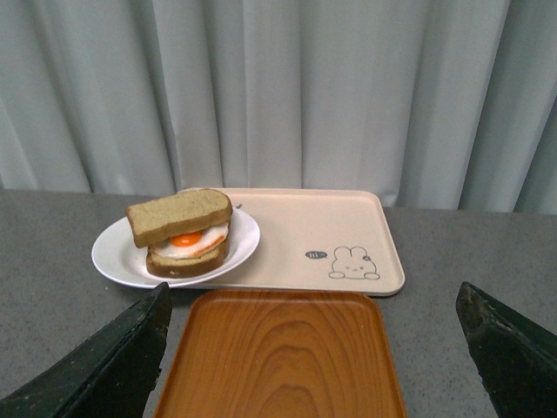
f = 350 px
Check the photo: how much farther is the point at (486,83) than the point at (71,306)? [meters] 0.074m
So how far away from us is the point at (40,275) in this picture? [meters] 0.483m
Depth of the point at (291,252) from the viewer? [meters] 0.516m
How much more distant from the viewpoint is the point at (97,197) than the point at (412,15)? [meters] 0.189m
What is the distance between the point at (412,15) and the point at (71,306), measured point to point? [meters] 0.601m
